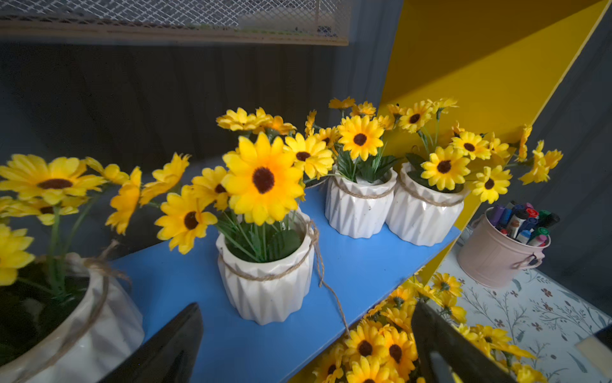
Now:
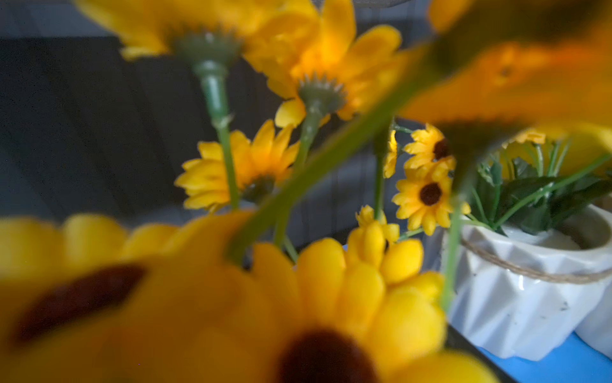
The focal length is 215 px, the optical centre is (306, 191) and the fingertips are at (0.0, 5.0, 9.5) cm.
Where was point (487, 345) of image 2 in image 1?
[349, 233]
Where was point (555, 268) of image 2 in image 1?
[365, 192]
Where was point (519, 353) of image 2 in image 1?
[361, 235]
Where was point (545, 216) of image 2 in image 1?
[373, 173]
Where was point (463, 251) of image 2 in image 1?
[338, 189]
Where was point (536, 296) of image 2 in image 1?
[360, 205]
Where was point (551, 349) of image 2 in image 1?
[376, 234]
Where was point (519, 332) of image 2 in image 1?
[358, 223]
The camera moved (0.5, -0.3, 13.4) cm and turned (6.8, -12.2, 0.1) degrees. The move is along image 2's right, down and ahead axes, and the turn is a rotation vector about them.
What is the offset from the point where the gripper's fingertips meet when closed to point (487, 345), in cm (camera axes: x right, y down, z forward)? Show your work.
Match in image 1: (349, 233)
Lens distortion: small
Without the rotation = (349, 233) rotated by (-6.8, 12.2, -0.1) degrees = (402, 264)
Disparity in x = 402 - 487 = -85 px
Pixels from centre = 402 - 306 = 96 px
Depth = (focal length * move right - pixels from centre * move ahead) / disparity = (215 * 0.5 - 96 * 13.4) / (-85) = (107.5 - 1286.4) / (-85) = -1178.9 / (-85) = 13.9 cm
Right of the camera ~ 11.8 cm
Down from the camera ~ 9.4 cm
From the fingertips = (right, down, depth) - fingertips = (11.8, 9.4, 13.9) - (0.0, 5.0, 9.5) = (11.8, 4.4, 4.4) cm
Between the fingers? no
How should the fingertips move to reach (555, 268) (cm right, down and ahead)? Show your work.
Match in image 1: (365, 192)
Lens distortion: small
Without the rotation = (365, 192) rotated by (-6.8, 12.2, -0.1) degrees = (419, 219)
Disparity in x = 419 - 555 = -136 px
Pixels from centre = 419 - 306 = 113 px
Depth = (focal length * move right - pixels from centre * move ahead) / disparity = (215 * 0.5 - 113 * 13.4) / (-136) = (107.5 - 1514.2) / (-136) = -1406.7 / (-136) = 10.3 cm
Right of the camera ~ 12.0 cm
Down from the camera ~ 3.5 cm
From the fingertips = (right, down, depth) - fingertips = (12.0, 3.5, 10.3) - (0.0, 5.0, 9.5) = (12.0, -1.5, 0.8) cm
Between the fingers? no
